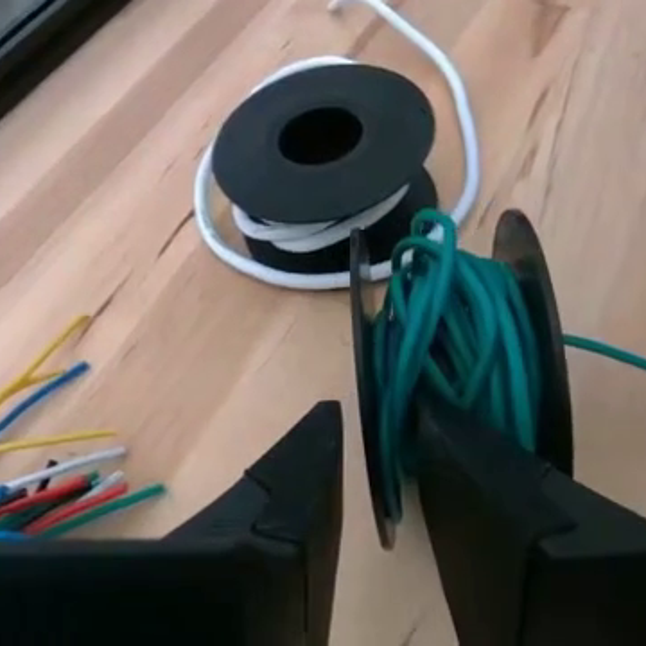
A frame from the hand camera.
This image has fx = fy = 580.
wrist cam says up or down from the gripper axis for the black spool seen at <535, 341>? up
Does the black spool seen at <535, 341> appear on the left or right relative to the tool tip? right
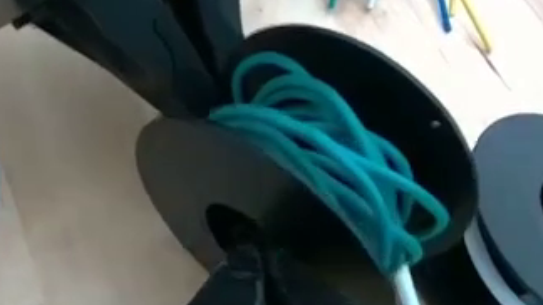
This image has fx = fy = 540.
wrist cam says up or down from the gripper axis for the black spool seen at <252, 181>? up
